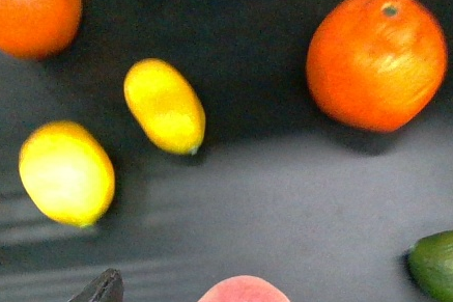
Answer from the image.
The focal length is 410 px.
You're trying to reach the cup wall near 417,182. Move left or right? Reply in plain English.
I don't see the cup wall anywhere in the frame.
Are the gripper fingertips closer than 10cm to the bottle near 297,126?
This photo doesn't show any bottle.
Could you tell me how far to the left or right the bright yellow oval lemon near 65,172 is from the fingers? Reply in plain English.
The off-center distance of the bright yellow oval lemon near 65,172 from the gripper centerline is 13.9cm to the left.
